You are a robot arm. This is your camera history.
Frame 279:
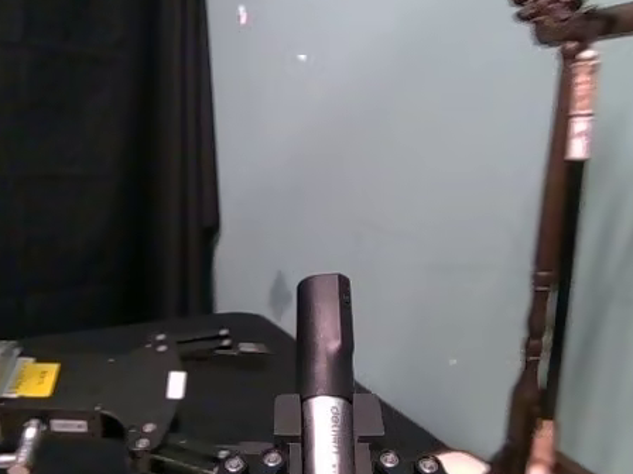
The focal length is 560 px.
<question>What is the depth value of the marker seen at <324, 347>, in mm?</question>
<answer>161</answer>
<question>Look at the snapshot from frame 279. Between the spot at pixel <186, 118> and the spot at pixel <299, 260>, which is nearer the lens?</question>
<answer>spot at pixel <299, 260></answer>
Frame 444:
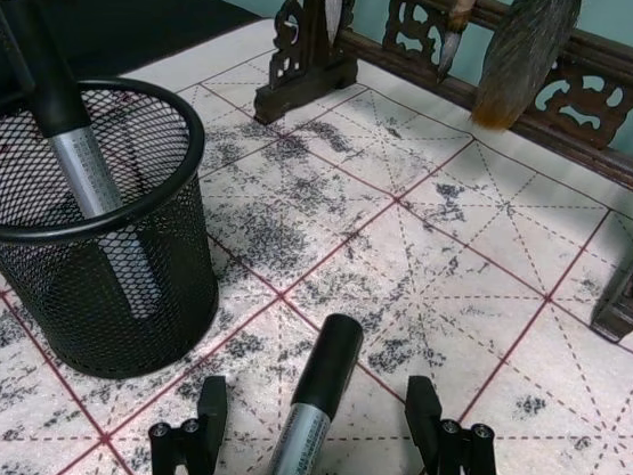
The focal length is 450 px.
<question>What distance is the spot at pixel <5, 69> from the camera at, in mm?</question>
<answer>356</answer>
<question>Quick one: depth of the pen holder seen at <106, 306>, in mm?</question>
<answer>156</answer>
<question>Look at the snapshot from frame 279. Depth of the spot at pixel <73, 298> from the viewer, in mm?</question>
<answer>895</answer>
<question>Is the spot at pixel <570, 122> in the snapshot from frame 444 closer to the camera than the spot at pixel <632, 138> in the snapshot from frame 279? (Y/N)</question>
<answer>Y</answer>
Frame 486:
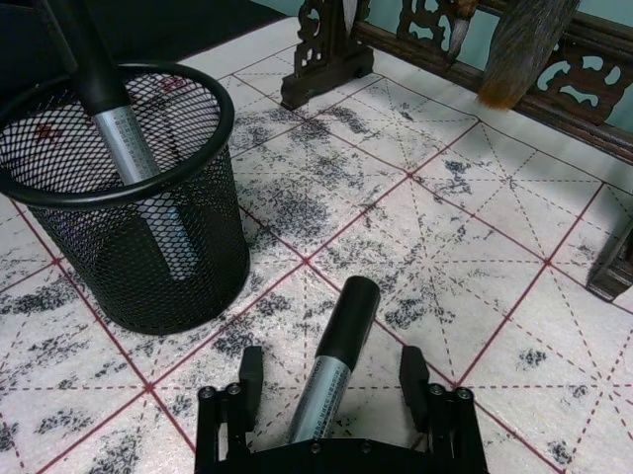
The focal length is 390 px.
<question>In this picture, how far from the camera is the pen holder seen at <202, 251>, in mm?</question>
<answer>164</answer>
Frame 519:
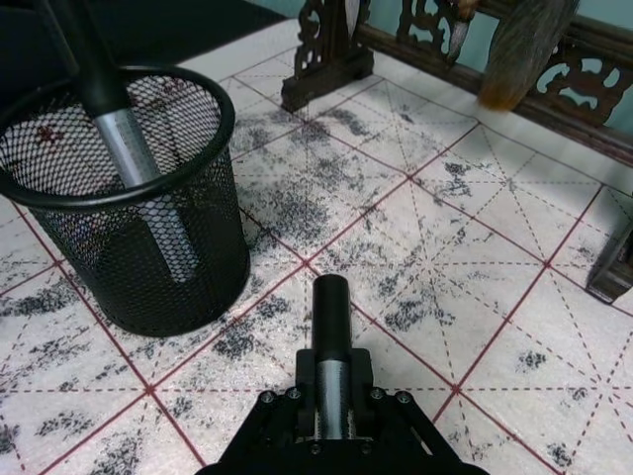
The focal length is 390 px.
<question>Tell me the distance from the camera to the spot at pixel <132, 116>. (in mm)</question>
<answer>161</answer>
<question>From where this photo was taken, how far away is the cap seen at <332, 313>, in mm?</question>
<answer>166</answer>
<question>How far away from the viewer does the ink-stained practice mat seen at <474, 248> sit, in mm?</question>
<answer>228</answer>
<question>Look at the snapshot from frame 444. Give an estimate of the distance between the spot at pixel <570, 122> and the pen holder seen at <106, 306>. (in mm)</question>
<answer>232</answer>
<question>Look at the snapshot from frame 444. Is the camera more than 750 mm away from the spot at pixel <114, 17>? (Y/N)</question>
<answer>N</answer>
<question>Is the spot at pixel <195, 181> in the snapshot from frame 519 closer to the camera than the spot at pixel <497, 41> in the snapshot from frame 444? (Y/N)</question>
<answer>Y</answer>
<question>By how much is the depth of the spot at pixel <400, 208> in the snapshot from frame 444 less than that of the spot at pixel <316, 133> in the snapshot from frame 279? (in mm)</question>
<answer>408</answer>
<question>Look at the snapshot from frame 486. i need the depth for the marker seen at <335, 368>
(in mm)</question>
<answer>165</answer>
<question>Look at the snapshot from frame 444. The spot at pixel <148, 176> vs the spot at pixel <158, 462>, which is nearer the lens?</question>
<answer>spot at pixel <158, 462></answer>
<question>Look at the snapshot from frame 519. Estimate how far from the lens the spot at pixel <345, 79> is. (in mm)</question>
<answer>340</answer>
